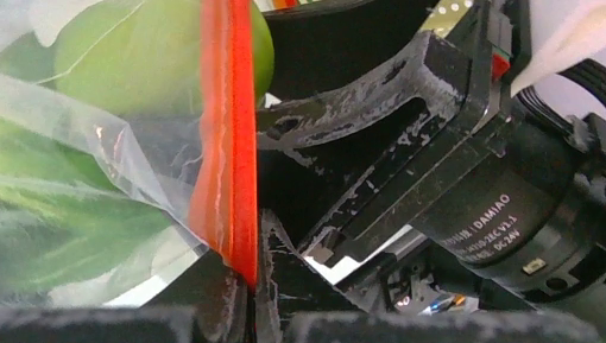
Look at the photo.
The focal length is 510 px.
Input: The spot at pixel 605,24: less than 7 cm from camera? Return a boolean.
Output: False
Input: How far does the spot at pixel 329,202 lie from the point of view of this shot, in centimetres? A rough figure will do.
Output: Roughly 15 cm.
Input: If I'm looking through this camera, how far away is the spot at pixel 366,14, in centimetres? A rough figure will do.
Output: Roughly 20 cm.
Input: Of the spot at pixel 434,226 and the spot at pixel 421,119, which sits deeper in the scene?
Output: The spot at pixel 434,226.
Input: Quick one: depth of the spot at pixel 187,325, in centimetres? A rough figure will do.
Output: Roughly 4 cm.
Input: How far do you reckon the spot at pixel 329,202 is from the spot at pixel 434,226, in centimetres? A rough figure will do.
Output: Roughly 4 cm.
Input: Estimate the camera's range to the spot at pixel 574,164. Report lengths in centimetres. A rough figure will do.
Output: Roughly 17 cm.
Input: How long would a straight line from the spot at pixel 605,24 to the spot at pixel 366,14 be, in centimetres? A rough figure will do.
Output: Roughly 9 cm.
